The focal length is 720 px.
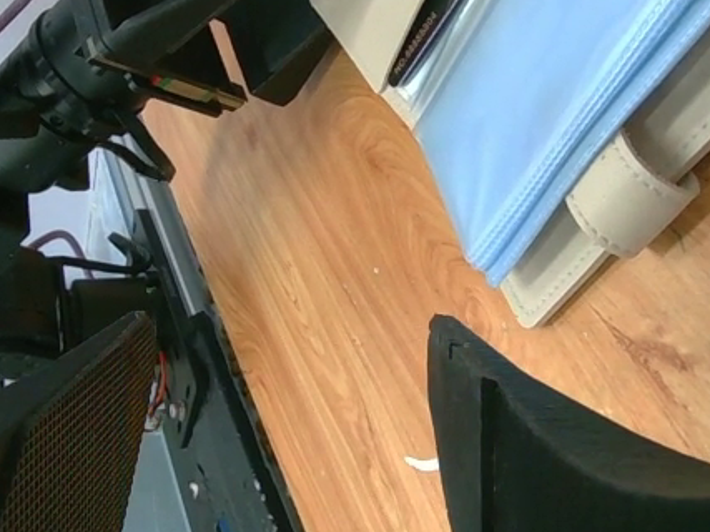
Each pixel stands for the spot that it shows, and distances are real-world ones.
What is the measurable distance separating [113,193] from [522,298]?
0.57 metres

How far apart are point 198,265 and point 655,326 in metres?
0.36

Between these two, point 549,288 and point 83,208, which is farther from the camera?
point 83,208

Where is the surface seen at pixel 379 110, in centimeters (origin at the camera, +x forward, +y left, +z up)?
(27.2, -0.9, 6.0)

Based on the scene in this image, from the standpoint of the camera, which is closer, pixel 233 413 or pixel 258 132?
pixel 258 132

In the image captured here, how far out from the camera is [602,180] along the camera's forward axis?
0.17 metres

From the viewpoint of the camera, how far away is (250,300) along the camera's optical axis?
39.1 centimetres

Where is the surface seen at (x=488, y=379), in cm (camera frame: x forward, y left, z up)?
(10.5, -1.9, -1.6)

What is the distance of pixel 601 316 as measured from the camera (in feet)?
0.60

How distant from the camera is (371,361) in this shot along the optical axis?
28.2 centimetres

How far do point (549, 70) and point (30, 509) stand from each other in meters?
0.15

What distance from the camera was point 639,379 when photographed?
0.575 feet

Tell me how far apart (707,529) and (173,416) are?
457 millimetres

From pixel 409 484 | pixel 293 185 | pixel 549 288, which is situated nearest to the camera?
pixel 549 288

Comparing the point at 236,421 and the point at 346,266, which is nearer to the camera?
the point at 346,266

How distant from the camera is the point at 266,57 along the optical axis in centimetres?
29.7

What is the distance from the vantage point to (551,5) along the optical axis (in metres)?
0.18

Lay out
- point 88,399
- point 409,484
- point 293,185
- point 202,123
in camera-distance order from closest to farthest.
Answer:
point 88,399 < point 409,484 < point 293,185 < point 202,123

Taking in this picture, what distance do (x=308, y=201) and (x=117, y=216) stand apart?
39.7 centimetres

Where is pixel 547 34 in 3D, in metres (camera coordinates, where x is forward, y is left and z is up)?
(0.183, -0.049, 0.059)

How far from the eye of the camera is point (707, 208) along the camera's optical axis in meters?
0.16

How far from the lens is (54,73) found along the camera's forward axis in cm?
28.7

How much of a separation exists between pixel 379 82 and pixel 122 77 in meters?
0.11
